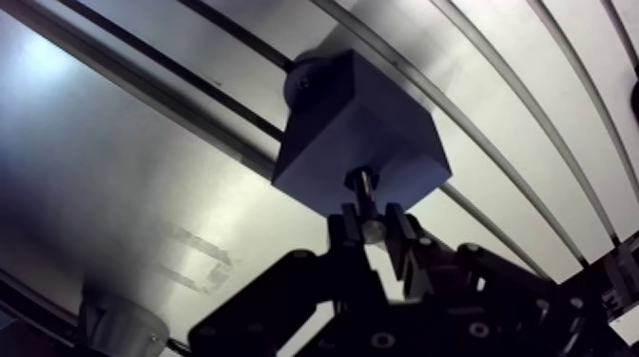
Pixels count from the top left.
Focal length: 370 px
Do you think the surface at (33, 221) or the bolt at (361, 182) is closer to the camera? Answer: bolt at (361, 182)
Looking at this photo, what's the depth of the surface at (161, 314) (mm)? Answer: 465
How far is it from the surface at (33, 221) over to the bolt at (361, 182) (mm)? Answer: 417
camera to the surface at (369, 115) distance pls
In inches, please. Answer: 6.9
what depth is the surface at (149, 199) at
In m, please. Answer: 0.315
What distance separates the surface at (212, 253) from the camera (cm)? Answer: 35.6
